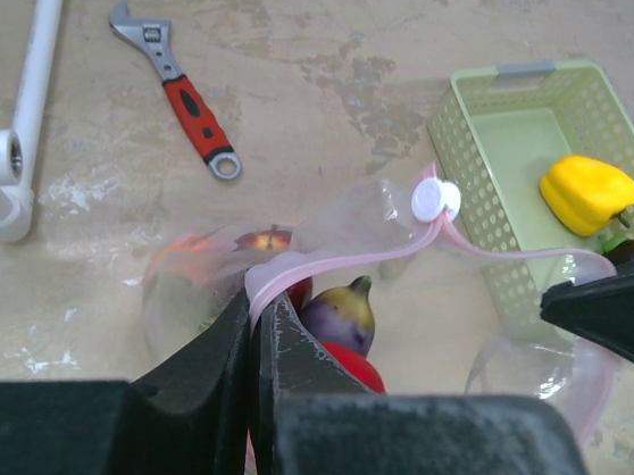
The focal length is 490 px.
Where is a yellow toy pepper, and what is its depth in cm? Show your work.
Pixel: (586, 189)
Edge pixels: (563, 157), (610, 219)
Span in pixels = sqrt((610 - 563)**2 + (219 - 157)**2) = 78 px
Real span ~ 8.5 cm
Distance from the camera = focal length * real span / span in pixels = 490 * 8.5 / 78 = 53.4 cm
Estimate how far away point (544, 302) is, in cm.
22.0
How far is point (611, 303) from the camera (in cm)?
20.2
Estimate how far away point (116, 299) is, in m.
0.448
